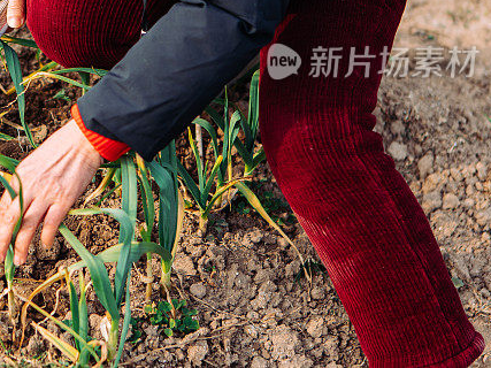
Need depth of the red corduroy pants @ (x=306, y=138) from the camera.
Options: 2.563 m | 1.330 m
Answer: 1.330 m
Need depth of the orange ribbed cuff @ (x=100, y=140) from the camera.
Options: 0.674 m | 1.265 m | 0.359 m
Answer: 1.265 m
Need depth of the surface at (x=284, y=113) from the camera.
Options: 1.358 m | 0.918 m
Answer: 1.358 m
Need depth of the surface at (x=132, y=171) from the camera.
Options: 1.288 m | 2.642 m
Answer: 1.288 m
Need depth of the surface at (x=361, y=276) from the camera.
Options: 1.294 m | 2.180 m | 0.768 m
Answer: 1.294 m
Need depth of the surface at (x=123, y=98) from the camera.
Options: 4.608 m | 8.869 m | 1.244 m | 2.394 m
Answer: 1.244 m
